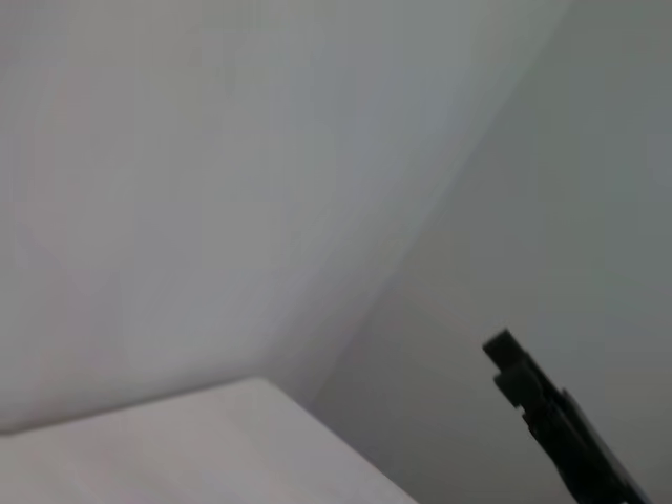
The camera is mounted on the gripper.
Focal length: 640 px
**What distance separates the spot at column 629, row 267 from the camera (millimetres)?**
889 millimetres.

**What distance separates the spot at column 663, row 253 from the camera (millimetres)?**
873 millimetres.

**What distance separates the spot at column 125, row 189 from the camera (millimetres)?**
424 millimetres.

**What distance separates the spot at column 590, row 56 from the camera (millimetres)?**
892 millimetres.

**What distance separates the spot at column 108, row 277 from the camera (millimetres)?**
461 millimetres.

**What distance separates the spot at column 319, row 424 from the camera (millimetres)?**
757 millimetres.

